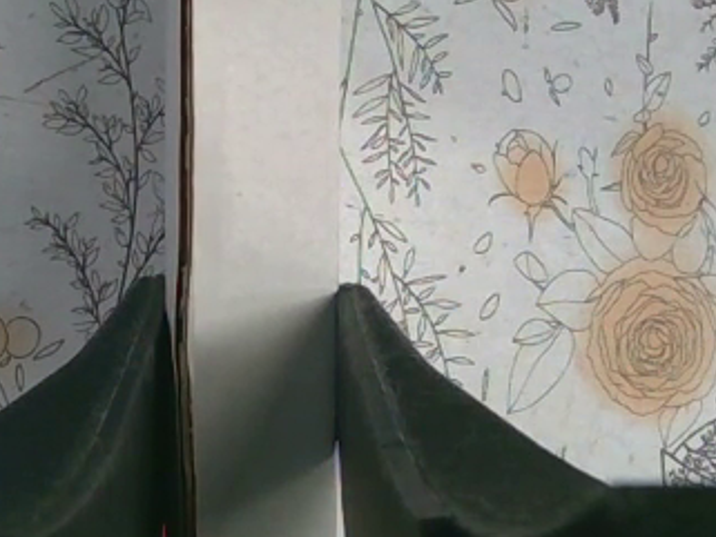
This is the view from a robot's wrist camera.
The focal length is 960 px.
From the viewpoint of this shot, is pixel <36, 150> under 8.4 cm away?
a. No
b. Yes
a
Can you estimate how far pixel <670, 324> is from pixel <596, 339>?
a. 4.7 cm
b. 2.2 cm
b
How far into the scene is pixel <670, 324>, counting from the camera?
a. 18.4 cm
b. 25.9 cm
b
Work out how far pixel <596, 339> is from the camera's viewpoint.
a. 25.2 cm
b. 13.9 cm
a
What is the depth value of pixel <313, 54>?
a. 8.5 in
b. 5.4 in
b
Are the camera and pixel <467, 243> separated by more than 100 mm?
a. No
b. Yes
b
